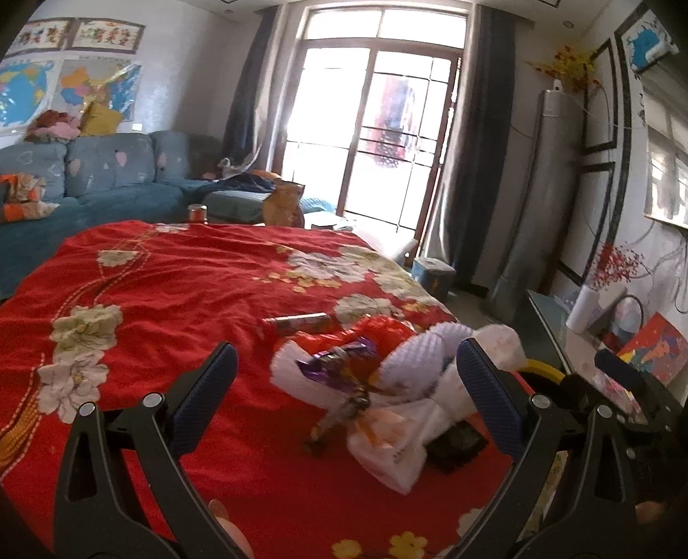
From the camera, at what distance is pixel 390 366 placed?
22.1cm

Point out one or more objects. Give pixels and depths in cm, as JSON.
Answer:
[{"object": "crumpled white bag", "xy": [388, 444], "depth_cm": 16.3}, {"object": "foil stick wrapper", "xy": [300, 322], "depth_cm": 32.3}, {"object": "purple wrapper", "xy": [344, 357], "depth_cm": 22.5}, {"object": "red floral cloth", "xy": [178, 274], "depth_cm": 38.5}]

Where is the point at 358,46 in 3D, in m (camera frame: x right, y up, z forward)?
(0.149, 2.307, 1.913)

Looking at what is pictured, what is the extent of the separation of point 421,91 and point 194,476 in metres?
2.726

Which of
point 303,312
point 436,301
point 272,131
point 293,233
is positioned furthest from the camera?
point 272,131

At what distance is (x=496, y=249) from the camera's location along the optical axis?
6.271 ft

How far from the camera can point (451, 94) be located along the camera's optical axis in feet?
5.986

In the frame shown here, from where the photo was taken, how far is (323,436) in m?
0.190

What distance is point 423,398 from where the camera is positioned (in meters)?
0.205

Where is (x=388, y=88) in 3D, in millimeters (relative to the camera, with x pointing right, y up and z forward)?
(417, 1799, 2042)

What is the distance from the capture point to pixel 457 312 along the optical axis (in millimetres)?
1774

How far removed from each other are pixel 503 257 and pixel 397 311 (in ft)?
5.705

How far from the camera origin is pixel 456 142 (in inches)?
66.27

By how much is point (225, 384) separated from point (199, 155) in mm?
3061

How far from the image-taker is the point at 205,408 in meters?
0.076

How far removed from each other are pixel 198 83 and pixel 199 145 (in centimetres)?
86.3

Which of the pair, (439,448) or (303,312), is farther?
(303,312)

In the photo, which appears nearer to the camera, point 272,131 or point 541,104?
point 541,104
